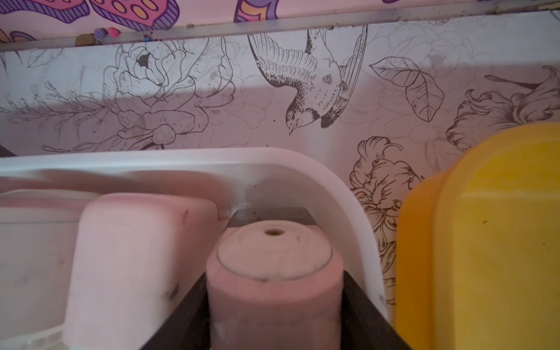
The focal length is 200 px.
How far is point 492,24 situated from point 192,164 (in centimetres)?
26.5

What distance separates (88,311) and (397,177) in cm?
20.0

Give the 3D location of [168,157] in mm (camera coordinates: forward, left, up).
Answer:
(106, 58, 7)

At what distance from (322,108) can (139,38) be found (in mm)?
229

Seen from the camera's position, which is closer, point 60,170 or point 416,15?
point 60,170

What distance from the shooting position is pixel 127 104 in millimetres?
199

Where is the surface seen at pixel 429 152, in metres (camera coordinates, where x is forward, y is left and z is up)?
(0.157, -0.123, 0.015)

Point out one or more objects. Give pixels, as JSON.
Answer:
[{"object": "pink sharpener", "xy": [274, 272]}]

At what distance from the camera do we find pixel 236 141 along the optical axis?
17.8cm

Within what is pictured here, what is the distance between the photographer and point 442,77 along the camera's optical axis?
16.6 cm

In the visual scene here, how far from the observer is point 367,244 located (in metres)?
0.082

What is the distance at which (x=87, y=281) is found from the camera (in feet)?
0.290

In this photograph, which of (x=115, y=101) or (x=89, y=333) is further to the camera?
(x=115, y=101)

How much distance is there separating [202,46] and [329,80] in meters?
0.132

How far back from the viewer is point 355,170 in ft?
0.529

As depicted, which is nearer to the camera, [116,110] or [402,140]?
[402,140]

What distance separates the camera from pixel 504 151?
86 millimetres

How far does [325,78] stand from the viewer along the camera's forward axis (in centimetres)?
17.8
